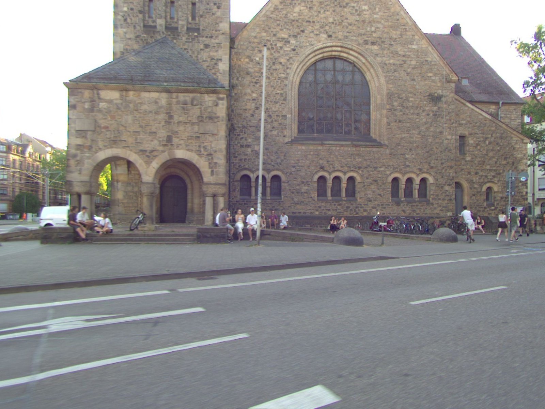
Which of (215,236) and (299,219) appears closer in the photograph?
(215,236)

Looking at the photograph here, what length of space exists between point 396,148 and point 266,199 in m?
9.85

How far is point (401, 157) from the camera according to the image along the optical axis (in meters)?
24.0

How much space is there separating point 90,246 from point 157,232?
9.36 feet

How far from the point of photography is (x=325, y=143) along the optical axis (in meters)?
23.3

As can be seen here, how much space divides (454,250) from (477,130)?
16.5 meters

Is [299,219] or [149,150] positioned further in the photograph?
[299,219]

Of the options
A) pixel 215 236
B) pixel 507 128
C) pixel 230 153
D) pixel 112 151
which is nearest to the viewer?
pixel 215 236

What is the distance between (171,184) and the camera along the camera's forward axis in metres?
21.3

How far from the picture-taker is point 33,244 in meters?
12.0

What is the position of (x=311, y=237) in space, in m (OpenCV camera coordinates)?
(1.78, 1.45, 15.26)

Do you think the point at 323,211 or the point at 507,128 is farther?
the point at 507,128

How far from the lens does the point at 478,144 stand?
25.8m

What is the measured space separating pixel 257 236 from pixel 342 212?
11.1m

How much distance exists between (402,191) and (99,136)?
19707mm

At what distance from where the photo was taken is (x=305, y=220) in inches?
902

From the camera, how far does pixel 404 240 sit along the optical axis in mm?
16707

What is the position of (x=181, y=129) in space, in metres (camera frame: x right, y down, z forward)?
(-4.15, -3.26, 15.15)

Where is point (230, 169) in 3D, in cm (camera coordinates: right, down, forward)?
(-286, -224, 2242)

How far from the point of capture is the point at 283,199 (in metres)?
22.9

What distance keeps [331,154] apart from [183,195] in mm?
10343

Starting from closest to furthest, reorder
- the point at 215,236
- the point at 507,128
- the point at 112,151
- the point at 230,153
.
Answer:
the point at 215,236
the point at 112,151
the point at 230,153
the point at 507,128

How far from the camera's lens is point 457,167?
25.6 m
